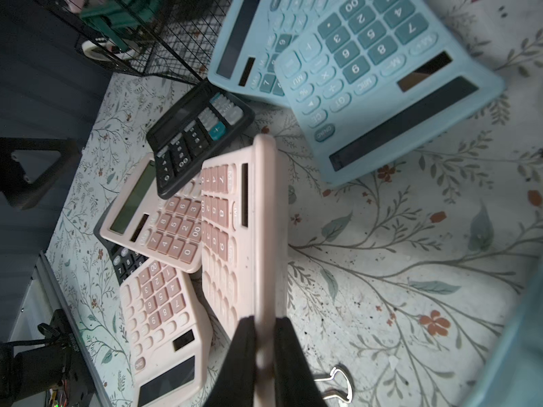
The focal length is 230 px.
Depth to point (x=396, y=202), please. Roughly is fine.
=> about 186 millimetres
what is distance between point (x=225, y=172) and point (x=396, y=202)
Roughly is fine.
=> about 140 millimetres
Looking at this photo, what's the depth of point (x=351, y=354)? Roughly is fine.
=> about 185 millimetres
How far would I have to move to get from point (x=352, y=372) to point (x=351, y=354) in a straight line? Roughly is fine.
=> about 12 millimetres
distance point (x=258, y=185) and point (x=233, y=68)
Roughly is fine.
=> about 232 millimetres
